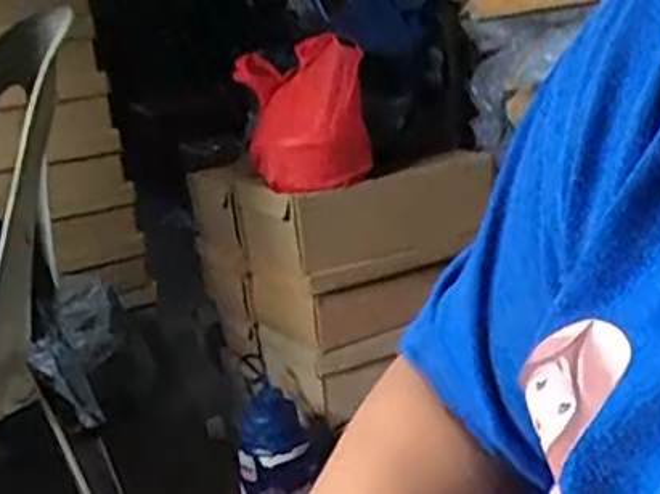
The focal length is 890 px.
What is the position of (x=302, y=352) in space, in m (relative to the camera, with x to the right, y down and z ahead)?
(-0.037, 0.144, 1.222)

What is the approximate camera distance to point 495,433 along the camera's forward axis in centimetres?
32.0

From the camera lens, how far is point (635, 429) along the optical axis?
0.195 metres

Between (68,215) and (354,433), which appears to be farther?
(68,215)

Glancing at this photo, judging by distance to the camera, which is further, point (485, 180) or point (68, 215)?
point (68, 215)

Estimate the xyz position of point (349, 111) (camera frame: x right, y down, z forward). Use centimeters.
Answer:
(2.4, -16.7, 109.7)

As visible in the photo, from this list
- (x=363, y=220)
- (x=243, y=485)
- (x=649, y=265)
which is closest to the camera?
(x=649, y=265)

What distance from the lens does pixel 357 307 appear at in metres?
1.160

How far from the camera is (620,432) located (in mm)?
197

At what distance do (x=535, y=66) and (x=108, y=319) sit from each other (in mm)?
980

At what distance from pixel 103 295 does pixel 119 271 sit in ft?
0.909

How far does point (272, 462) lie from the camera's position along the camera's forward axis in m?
1.070

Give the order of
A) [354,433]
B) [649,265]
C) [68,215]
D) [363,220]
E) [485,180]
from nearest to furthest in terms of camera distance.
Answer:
[649,265]
[354,433]
[363,220]
[485,180]
[68,215]

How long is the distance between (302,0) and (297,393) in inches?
60.88

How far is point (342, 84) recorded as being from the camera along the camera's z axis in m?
1.086

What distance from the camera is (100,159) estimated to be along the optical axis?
1945 mm

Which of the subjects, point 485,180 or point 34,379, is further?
point 485,180

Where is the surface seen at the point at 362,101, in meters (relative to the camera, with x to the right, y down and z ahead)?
(0.040, -0.182, 1.117)

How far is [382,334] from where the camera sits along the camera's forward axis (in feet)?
3.916

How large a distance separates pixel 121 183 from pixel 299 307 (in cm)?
91.7

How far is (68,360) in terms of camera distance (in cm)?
105.7

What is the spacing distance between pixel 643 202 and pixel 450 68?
1.075 meters

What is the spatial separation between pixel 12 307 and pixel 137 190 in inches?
45.43
